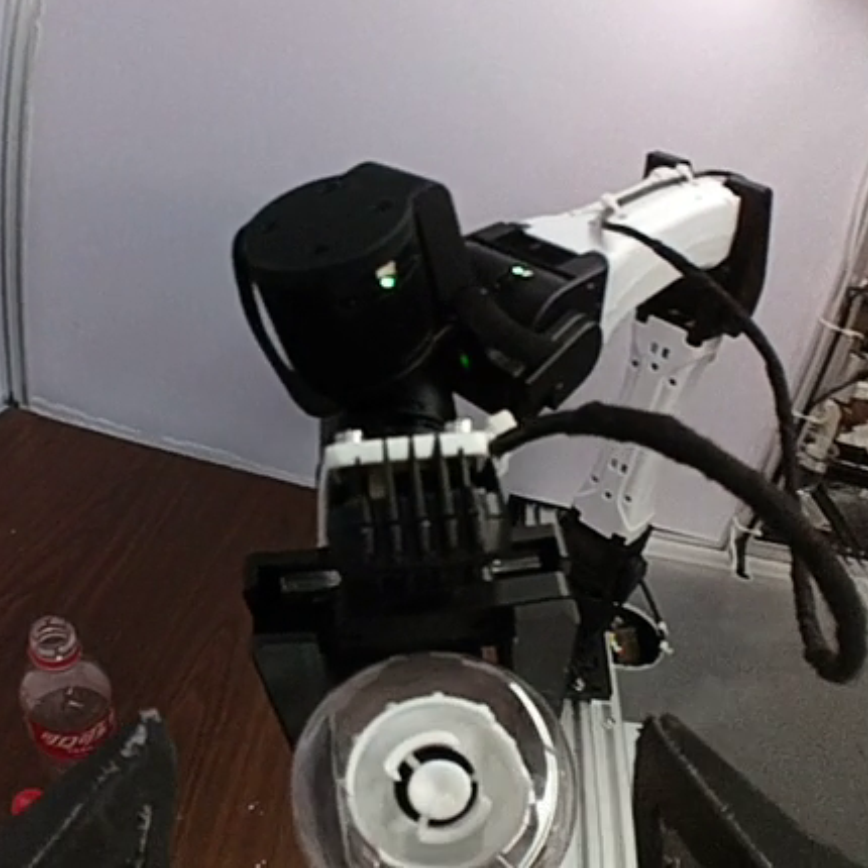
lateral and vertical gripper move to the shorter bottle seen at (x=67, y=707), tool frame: left by 8 in and down by 9 in
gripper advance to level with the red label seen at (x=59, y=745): 7 in
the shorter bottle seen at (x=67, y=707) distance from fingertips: 14 in
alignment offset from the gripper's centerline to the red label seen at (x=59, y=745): left by 8 in and down by 10 in
